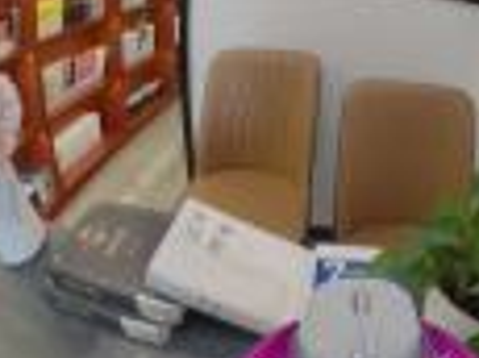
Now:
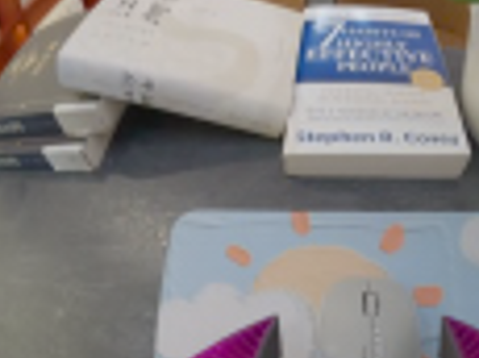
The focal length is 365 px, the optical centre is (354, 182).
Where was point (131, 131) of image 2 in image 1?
[191, 322]
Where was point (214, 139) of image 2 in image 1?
[254, 341]
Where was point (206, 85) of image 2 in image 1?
[255, 312]
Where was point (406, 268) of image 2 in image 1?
out of view
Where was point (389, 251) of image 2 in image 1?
out of view
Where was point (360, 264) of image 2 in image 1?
out of view
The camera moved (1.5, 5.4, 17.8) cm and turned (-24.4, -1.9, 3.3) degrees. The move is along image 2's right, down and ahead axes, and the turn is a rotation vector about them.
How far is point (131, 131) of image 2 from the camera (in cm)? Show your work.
Match in image 1: (191, 322)
Lens distortion: too large to triangulate
Estimated depth ≈ 30.3 cm
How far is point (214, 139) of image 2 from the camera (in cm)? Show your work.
Match in image 1: (254, 341)
Lens distortion: too large to triangulate
Estimated depth ≈ 30.2 cm
